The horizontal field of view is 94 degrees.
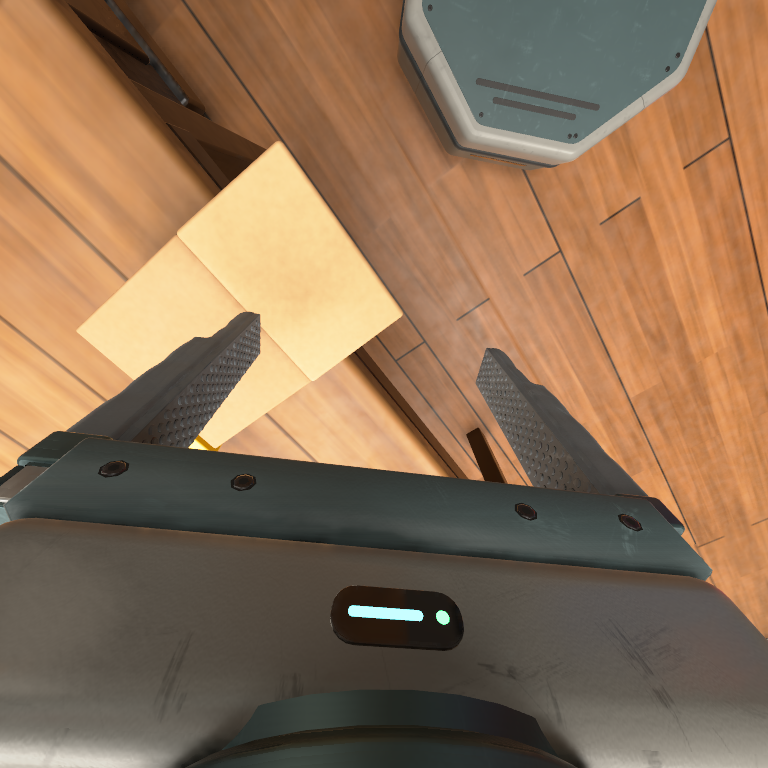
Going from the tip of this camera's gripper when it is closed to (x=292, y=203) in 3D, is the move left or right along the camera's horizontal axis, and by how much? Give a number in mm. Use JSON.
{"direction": "left", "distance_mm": 46}

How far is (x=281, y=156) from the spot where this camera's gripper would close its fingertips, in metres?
0.116

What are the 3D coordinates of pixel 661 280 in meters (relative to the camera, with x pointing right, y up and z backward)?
(0.862, 0.322, -1.104)

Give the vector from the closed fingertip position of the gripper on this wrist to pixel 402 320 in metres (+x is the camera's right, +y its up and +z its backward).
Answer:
(0.065, 0.184, -0.932)

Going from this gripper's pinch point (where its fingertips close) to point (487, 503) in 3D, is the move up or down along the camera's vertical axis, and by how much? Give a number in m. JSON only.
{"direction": "down", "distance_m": 0.045}

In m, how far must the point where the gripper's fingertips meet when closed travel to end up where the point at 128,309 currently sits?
0.160

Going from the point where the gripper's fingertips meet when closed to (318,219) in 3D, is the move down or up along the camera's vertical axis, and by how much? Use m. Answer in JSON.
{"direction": "up", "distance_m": 0.076}

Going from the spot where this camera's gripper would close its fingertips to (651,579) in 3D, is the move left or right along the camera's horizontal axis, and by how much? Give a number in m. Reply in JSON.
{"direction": "right", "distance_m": 0.055}

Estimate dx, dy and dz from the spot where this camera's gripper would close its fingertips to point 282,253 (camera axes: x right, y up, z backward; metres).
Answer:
(-0.055, 0.058, -0.005)

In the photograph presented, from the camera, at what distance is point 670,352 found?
3.990 ft

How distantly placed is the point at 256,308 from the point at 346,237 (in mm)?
71

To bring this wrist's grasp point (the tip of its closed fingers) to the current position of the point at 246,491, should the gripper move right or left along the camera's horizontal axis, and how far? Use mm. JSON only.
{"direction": "left", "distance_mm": 20}

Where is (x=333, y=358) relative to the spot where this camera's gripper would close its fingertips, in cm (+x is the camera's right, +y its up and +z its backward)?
(-2.8, -0.2, -3.5)

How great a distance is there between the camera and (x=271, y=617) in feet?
0.158

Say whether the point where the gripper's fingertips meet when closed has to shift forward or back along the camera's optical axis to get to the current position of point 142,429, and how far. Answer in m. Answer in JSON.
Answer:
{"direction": "back", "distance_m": 0.111}

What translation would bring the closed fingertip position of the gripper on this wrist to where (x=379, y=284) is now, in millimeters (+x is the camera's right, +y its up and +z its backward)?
(3, 43, -18)

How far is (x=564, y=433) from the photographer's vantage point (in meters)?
0.130

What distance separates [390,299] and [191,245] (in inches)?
4.76

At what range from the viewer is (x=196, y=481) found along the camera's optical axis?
0.224 feet

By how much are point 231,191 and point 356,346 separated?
0.113m
